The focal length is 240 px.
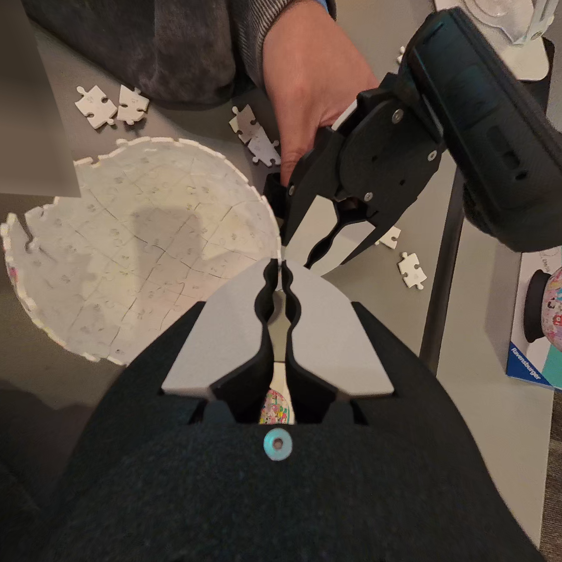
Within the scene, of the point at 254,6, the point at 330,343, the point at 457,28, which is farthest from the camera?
the point at 254,6

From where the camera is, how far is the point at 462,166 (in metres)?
0.092

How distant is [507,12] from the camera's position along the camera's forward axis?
0.319 m

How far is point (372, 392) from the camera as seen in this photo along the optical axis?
0.063m

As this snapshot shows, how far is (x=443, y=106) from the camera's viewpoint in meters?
0.098

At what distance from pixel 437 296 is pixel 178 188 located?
27.2cm

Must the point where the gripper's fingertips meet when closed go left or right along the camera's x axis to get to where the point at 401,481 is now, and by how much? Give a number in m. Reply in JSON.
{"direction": "right", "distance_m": 0.023}

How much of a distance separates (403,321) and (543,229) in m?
0.186

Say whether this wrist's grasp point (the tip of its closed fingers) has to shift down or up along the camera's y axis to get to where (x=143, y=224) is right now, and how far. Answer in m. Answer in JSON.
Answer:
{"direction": "up", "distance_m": 0.032}

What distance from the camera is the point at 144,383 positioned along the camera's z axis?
64 mm

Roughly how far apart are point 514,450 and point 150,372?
37.5cm

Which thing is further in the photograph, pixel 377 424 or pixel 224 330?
pixel 224 330

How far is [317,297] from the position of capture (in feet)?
0.317

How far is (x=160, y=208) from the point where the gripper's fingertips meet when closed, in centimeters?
10.2

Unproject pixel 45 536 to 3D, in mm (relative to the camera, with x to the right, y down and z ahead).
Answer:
(-40, 44, 40)

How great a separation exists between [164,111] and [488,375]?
1.408 feet

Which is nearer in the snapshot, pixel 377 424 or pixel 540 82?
pixel 377 424

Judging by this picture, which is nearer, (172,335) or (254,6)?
(172,335)

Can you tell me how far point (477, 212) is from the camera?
93mm

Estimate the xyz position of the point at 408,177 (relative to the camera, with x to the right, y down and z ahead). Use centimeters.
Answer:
(8.0, -6.5, 14.7)

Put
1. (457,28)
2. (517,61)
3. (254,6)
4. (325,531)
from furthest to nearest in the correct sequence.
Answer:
(517,61), (254,6), (457,28), (325,531)

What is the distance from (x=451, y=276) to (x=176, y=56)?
12.90 inches

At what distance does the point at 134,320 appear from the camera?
16.5 centimetres

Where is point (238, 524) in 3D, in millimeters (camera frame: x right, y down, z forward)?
(-7, 41, 39)

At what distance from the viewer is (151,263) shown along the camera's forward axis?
7.34 inches

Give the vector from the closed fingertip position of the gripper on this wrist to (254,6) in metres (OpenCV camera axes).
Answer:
(-0.017, -0.165, 0.007)

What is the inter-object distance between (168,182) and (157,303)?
0.090 meters
